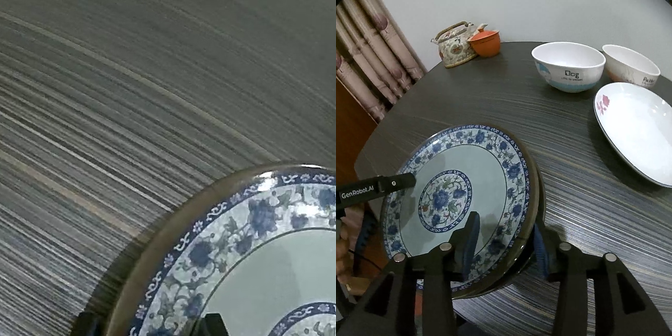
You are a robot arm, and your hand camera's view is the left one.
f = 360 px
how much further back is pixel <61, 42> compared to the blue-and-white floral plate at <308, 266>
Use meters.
approximately 0.036 m
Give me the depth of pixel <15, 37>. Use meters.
approximately 0.182 m
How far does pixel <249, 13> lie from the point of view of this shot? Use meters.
approximately 0.254 m
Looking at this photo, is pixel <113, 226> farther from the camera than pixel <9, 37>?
no
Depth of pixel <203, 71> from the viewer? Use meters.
approximately 0.205 m
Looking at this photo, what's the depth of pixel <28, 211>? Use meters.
approximately 0.139 m
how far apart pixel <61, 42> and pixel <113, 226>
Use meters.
approximately 0.110 m
